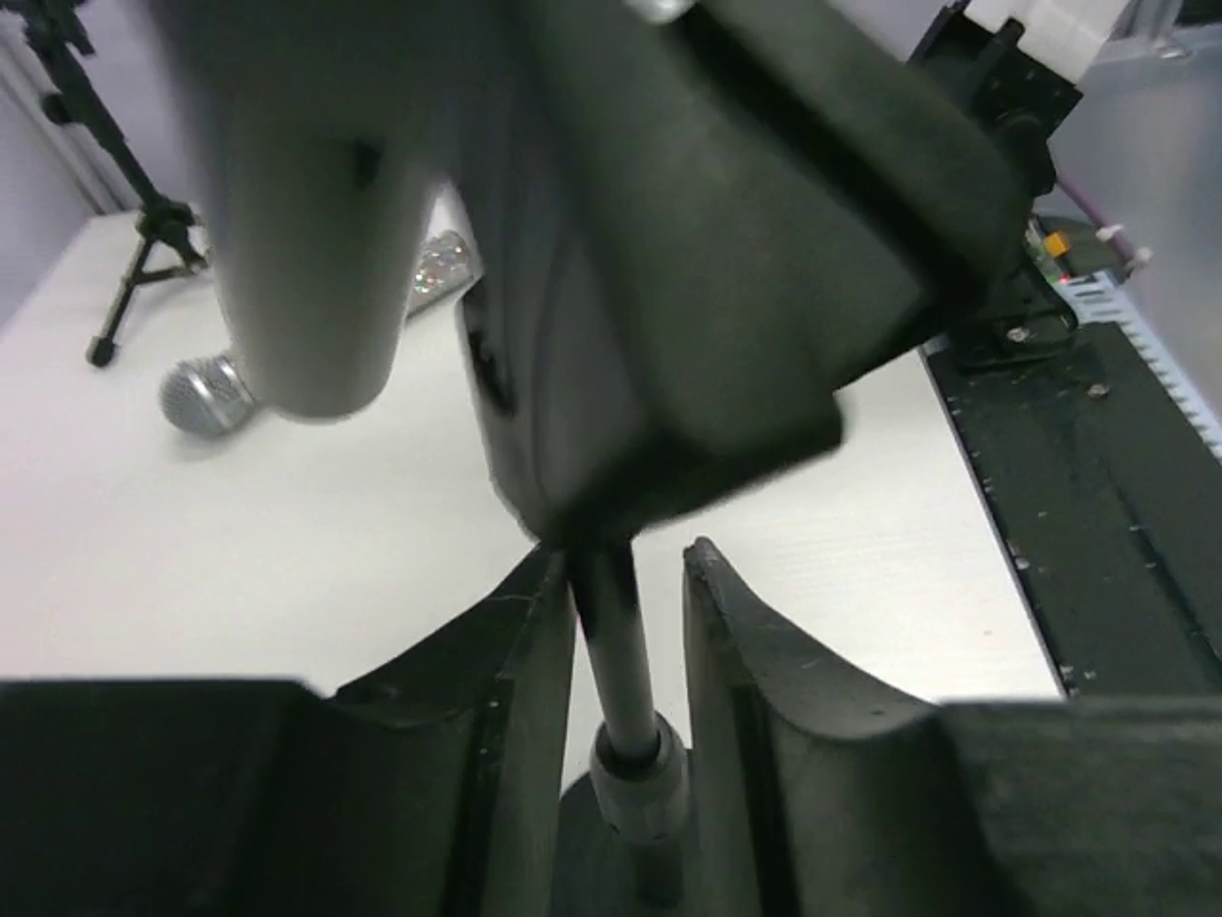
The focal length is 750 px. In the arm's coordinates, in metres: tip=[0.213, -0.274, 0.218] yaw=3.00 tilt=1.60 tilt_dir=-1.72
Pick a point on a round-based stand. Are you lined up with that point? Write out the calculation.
Round-based stand: at (592, 874)
Where the gripper would land if lowered straight down: (720, 836)
Error right in the picture ≈ -0.049 m
Error up in the picture ≈ -0.015 m
Picture right, in the arm's axes = (cos(yaw), sin(yaw)) = (cos(3.00), sin(3.00)) = (-0.990, 0.141)
Picture up, in the arm's axes = (-sin(yaw), cos(yaw)) = (-0.141, -0.990)
Move = error right × picture right + error up × picture up = -0.049 × (-0.990, 0.141) + (-0.015) × (-0.141, -0.990) = (0.051, 0.008) m
New position = tip + move = (0.213, -0.274) + (0.051, 0.008) = (0.264, -0.266) m
Distance to move = √(0.051² + 0.008²) = 0.052 m
Lined up (within 0.02 m)? 0.052 ≥ 0.02, so no
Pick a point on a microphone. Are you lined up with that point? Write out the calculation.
Microphone: at (210, 402)
Where the gripper would land if lowered straight down: (720, 836)
Error right in the picture ≈ -0.293 m
Error up in the picture ≈ 0.248 m
Picture right, in the arm's axes = (cos(yaw), sin(yaw)) = (cos(3.00), sin(3.00)) = (-0.990, 0.141)
Picture up, in the arm's axes = (-sin(yaw), cos(yaw)) = (-0.141, -0.990)
Move = error right × picture right + error up × picture up = -0.293 × (-0.990, 0.141) + 0.248 × (-0.141, -0.990) = (0.255, -0.287) m
New position = tip + move = (0.213, -0.274) + (0.255, -0.287) = (0.468, -0.561) m
Distance to move = √(0.255² + (-0.287)²) = 0.384 m
Lined up (within 0.02 m)? 0.384 ≥ 0.02, so no
